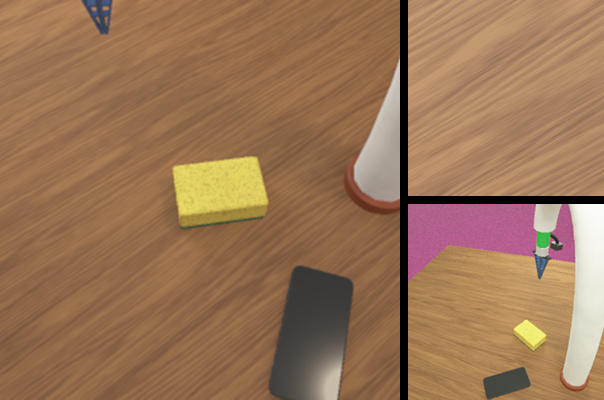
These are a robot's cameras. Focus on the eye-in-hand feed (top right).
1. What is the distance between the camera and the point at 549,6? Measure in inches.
9.3
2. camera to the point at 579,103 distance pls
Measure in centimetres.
24.7
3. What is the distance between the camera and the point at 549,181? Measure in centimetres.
26.0
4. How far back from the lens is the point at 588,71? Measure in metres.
0.242
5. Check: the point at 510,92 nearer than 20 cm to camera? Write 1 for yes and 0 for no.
0
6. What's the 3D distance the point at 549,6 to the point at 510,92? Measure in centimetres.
6.0
